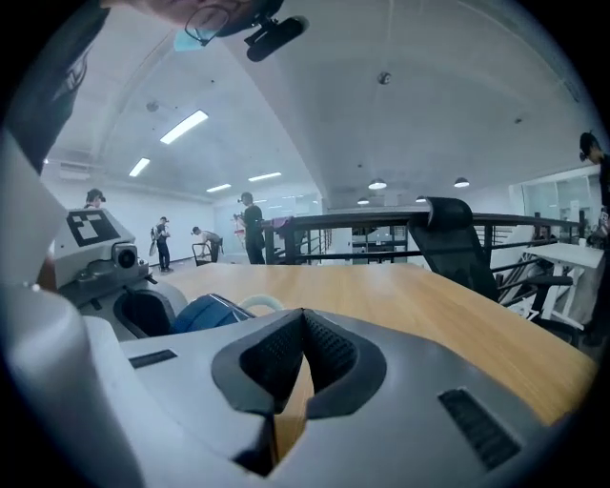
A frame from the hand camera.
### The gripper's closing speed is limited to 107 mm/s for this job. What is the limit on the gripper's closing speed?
The closing speed is limited to 107 mm/s.

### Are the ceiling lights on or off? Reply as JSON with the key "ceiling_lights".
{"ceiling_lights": "on"}

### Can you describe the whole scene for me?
A grey gripper with black-lined jaws is in the foreground at a wooden table, with a second device carrying a camera and a black-and-white marker to the left. Beyond the table is a bright, white-walled room with a dark railing, an office chair and several people. Lights are on across the ceiling.

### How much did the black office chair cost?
The photo doesn't show what the chair cost, so I can't tell.

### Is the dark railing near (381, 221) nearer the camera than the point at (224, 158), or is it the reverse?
The dark railing near (381, 221).

